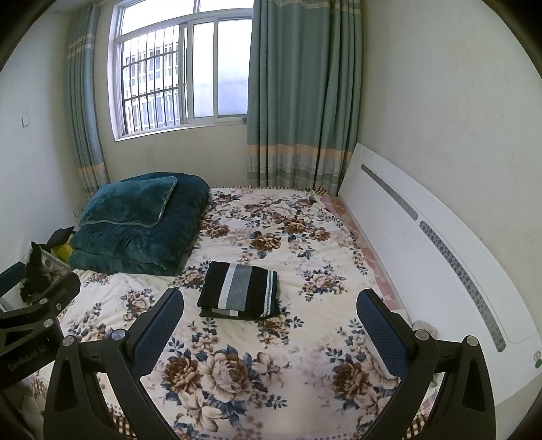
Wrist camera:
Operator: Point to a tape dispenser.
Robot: I don't see the tape dispenser anywhere in the frame.
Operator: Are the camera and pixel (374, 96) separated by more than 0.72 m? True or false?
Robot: true
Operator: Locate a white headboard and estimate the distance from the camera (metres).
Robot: (423, 244), 0.68 m
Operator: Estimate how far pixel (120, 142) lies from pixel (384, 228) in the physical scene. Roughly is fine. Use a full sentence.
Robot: The actual distance between pixel (384, 228) and pixel (120, 142) is close to 2.13 m.
